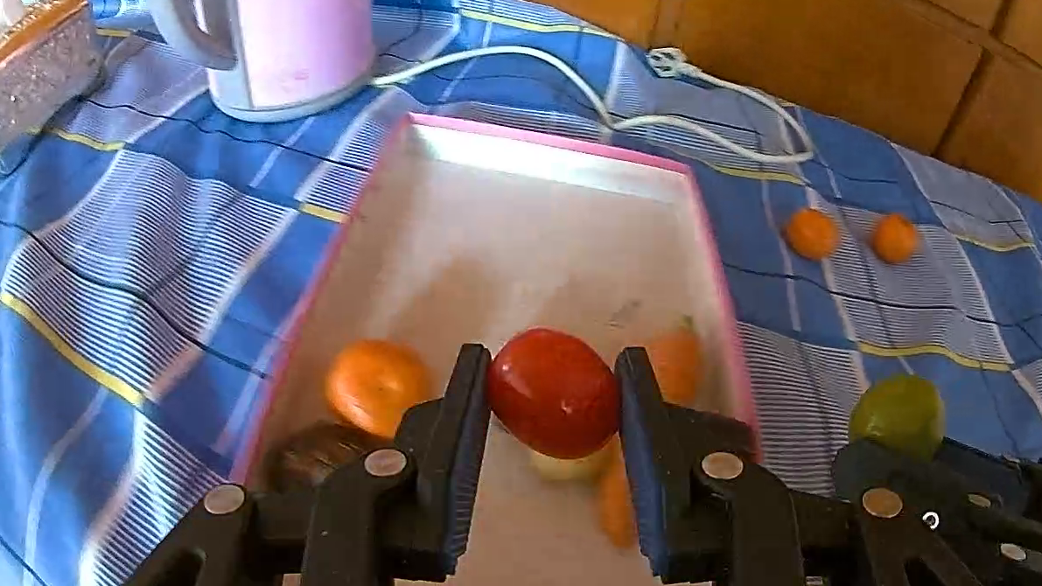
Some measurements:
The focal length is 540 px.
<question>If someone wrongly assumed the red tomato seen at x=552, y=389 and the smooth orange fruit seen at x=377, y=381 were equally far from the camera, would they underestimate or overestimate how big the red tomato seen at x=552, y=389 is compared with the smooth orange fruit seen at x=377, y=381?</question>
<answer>overestimate</answer>
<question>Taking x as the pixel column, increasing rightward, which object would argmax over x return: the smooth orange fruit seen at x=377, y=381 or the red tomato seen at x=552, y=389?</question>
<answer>the red tomato</answer>
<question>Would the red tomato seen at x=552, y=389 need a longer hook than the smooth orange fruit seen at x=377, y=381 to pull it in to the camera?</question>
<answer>no</answer>
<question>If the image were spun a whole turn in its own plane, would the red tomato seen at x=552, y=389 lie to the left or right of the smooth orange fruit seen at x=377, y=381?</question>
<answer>right</answer>
